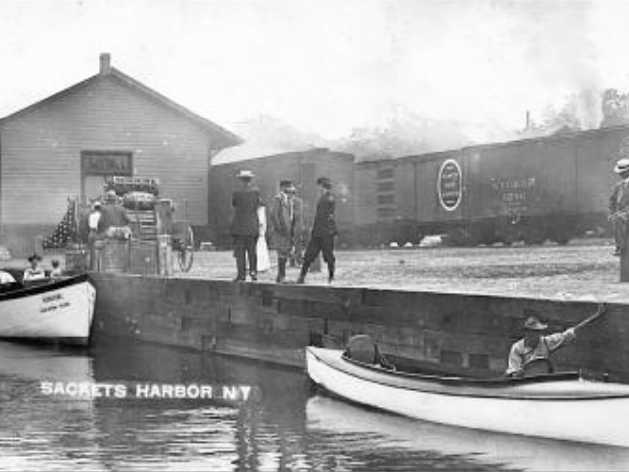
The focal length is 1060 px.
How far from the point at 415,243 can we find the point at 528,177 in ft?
19.3

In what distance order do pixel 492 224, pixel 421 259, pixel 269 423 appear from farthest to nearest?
pixel 492 224
pixel 421 259
pixel 269 423

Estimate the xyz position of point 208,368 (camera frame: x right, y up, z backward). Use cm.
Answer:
(-165, -207, -1653)

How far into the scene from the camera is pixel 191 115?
34045mm

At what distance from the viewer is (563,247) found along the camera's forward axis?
2467 cm

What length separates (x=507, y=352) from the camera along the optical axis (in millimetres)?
11865

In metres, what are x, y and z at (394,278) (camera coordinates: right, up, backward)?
(1.32, -0.70, -17.46)

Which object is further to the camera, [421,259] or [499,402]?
[421,259]

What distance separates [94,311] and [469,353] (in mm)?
10720

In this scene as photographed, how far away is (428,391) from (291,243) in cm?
664

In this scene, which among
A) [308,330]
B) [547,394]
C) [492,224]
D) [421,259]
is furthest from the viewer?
[492,224]

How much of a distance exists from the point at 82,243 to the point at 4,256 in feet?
22.8

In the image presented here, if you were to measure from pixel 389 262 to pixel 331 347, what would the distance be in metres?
7.62

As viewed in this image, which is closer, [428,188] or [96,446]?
[96,446]

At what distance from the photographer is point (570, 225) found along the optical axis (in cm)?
2654

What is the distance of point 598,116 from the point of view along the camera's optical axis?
47.9 metres

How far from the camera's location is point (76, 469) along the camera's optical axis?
9.64 metres

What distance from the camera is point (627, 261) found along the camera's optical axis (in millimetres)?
13593

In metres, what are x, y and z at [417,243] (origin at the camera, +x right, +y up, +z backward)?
(3.13, -0.23, -32.26)

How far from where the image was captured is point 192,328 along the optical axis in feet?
60.8

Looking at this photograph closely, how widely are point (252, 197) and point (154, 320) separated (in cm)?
445

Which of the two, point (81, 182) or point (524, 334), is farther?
point (81, 182)

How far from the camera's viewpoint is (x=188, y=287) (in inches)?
724
